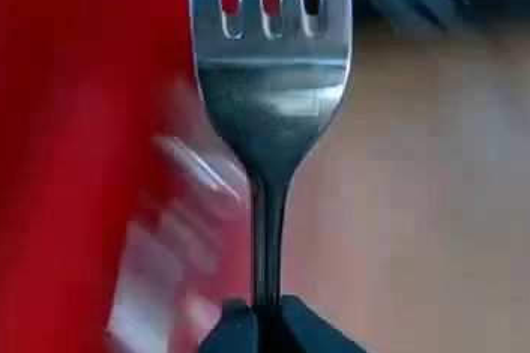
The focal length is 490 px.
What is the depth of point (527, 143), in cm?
31.1
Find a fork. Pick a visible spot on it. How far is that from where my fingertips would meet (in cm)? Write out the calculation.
Where the fingertips would meet: pixel (268, 324), depth ≈ 10.9 cm
Fork: pixel (271, 57), depth ≈ 9.4 cm
Forward = object depth - fingertip depth = 9.4 - 10.9 = -1.5 cm
Right of the fingertips ≈ -0.1 cm
Down from the fingertips ≈ -5.4 cm
Distance = √(forward² + right² + down²) = √((-1.5)² + (-0.1)² + (-5.4)²) = 5.6 cm
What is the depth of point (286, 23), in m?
0.095
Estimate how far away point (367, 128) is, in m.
0.332
